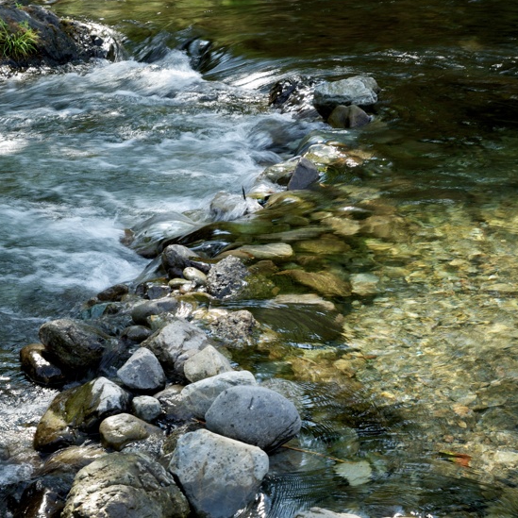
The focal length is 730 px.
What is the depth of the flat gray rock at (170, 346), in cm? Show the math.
Opposite edges: (157, 359), (201, 330)
Physical size ≈ 22.9 cm
Apparent size = √((201 − 157)² + (359 − 330)²) = 53 px
Distance = focal length × physical size / apparent size = 730 × 22.9 / 53 = 315.4 cm
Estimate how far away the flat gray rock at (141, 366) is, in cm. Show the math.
Opposite edges: (131, 355), (162, 388)
Physical size ≈ 18.7 cm
Apparent size = √((162 − 131)² + (388 − 355)²) = 45 px
Distance = focal length × physical size / apparent size = 730 × 18.7 / 45 = 303.4 cm
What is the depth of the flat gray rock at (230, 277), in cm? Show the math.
Opposite edges: (207, 274), (248, 274)
Physical size ≈ 21.6 cm
Apparent size = 248 − 207 = 41 px
Distance = focal length × physical size / apparent size = 730 × 21.6 / 41 = 384.6 cm
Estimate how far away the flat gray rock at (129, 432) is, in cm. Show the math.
Opposite edges: (104, 446), (155, 425)
Physical size ≈ 20.6 cm
Apparent size = √((155 − 104)² + (446 − 425)²) = 55 px
Distance = focal length × physical size / apparent size = 730 × 20.6 / 55 = 273.4 cm
